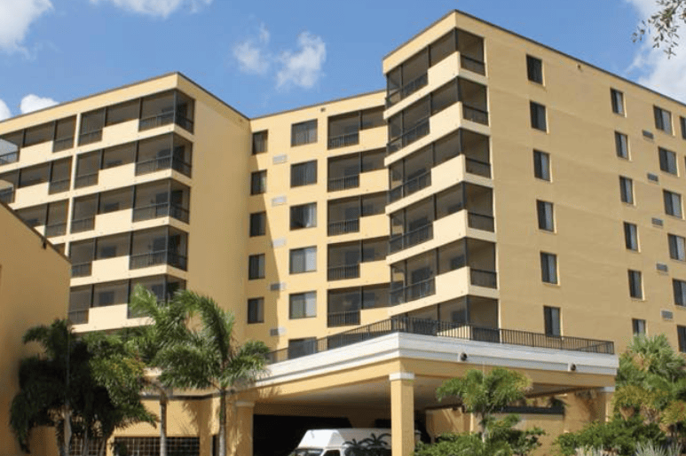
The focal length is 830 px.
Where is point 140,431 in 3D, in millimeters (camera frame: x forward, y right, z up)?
(35468, -8632, -8704)

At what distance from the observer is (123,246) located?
142ft

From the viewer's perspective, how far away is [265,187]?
47679 mm

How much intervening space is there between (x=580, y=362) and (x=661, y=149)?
2086 cm

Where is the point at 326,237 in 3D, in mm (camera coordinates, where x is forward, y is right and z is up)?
(45249, -907, -514)

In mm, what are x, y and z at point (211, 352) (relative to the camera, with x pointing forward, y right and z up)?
(30339, -4790, -4560)

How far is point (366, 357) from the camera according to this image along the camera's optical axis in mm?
24473

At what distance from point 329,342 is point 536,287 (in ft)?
37.8

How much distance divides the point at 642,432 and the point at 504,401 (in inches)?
237

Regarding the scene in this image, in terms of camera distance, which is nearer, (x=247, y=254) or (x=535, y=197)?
(x=535, y=197)

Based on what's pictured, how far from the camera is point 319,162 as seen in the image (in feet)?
153

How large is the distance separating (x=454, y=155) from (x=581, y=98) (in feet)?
28.2

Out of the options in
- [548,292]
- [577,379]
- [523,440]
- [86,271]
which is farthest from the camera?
[86,271]

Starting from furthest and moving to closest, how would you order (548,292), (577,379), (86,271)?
(86,271) > (548,292) > (577,379)

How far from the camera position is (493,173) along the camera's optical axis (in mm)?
35982

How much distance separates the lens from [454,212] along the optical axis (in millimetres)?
36552

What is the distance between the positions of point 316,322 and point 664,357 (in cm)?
1755

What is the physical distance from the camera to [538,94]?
129ft

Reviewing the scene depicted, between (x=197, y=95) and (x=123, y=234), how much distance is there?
8371mm

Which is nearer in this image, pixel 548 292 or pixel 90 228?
pixel 548 292

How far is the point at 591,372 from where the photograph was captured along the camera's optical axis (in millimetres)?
28159

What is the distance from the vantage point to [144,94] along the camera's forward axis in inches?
1738
